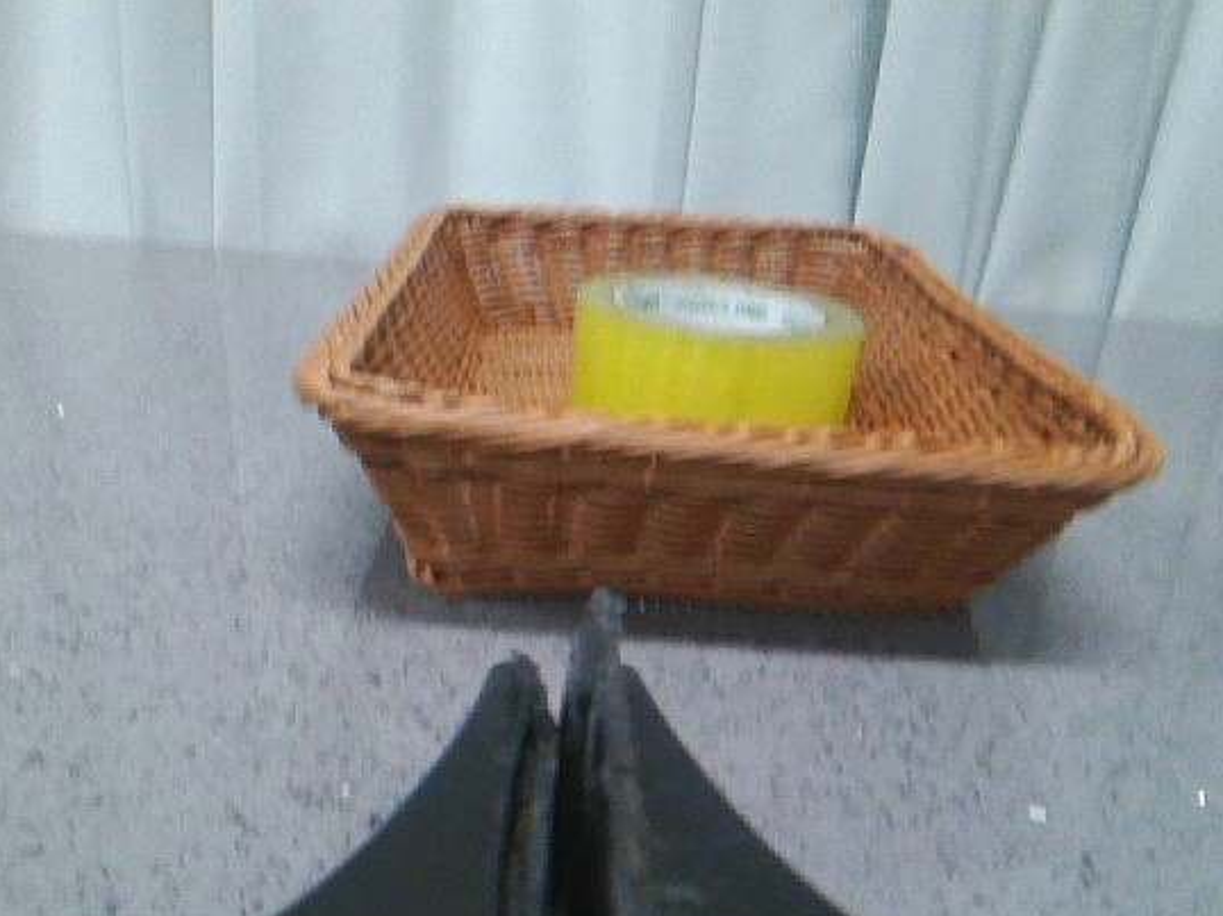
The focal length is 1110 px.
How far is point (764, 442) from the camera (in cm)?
28.6
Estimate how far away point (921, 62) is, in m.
0.709
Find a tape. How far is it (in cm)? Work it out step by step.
Pixel: (721, 348)
Edge pixels: (575, 338), (858, 359)
Apparent size = sqrt((858 - 575)^2 + (359 - 338)^2) = 284 px
Actual size ≈ 10.5 cm
Distance = focal length * actual size / apparent size = 1110 * 10.5 / 284 = 41.0 cm
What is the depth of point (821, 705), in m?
0.296
